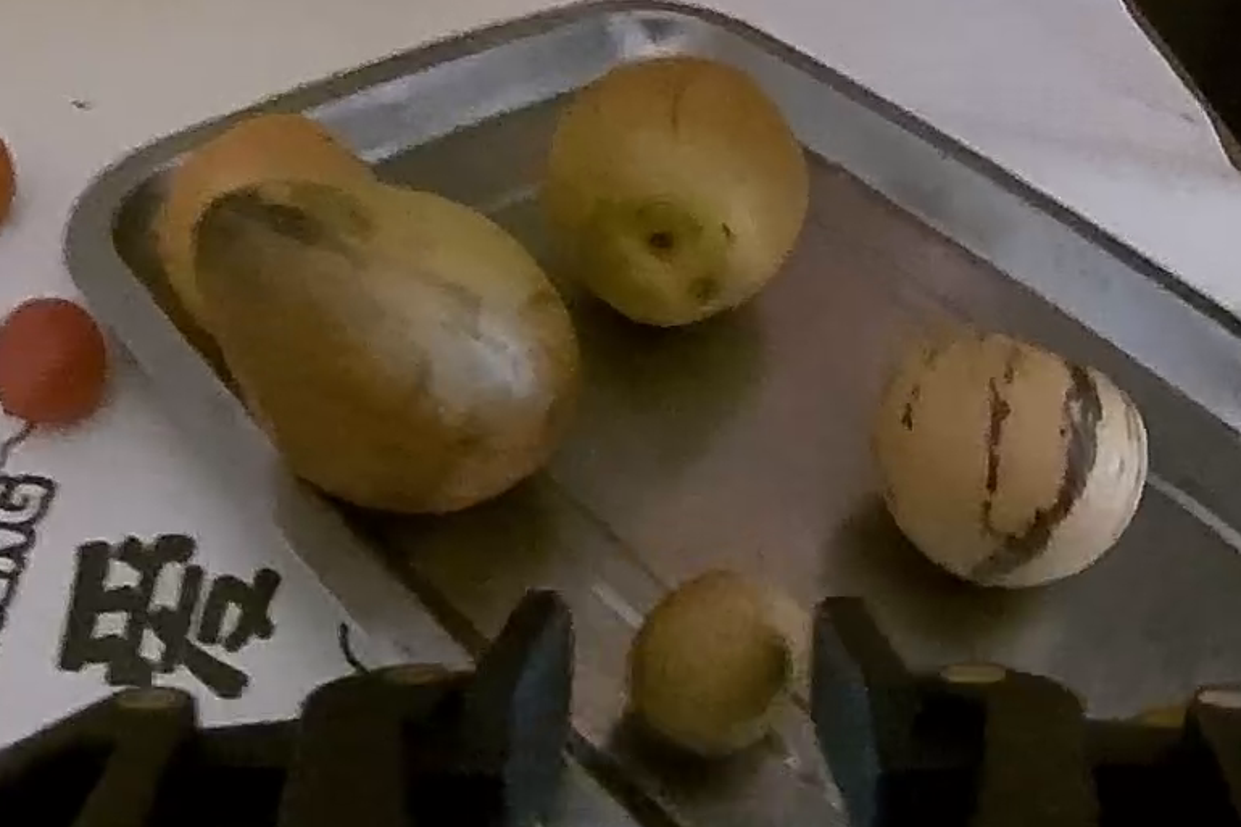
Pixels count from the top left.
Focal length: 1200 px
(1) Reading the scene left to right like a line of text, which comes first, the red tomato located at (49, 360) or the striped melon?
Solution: the red tomato
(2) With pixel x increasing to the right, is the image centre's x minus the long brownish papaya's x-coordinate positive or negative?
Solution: positive
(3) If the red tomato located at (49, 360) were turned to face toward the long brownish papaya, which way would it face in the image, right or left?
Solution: right
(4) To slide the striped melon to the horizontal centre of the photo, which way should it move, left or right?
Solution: left
